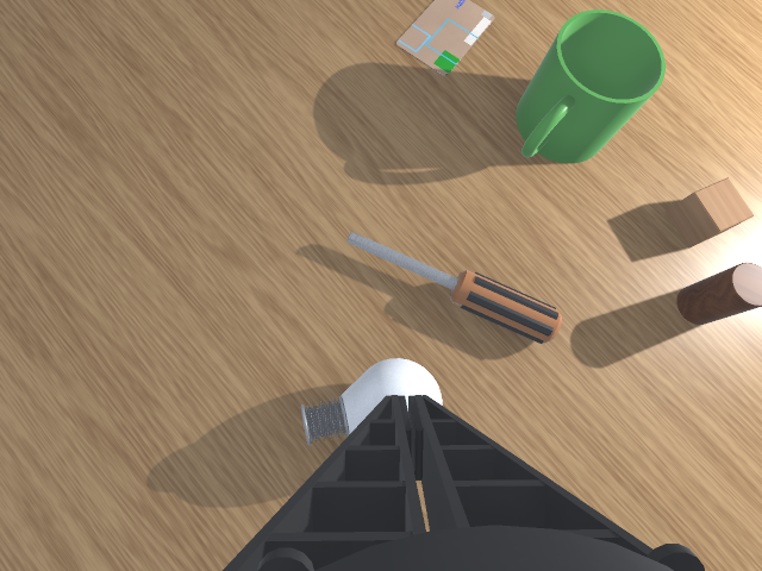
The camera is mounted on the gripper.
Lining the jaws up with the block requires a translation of 25.0 cm to the right and 4.9 cm up.
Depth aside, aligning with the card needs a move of 6.1 cm to the right and 20.5 cm up.
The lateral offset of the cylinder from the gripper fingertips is 23.7 cm to the right.
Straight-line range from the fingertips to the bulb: 17.8 cm.
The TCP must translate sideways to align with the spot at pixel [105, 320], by 18.9 cm to the left.
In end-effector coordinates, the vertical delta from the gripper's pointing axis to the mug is 16.6 cm up.
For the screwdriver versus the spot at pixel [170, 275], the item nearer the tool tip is the screwdriver.
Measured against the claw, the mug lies right.
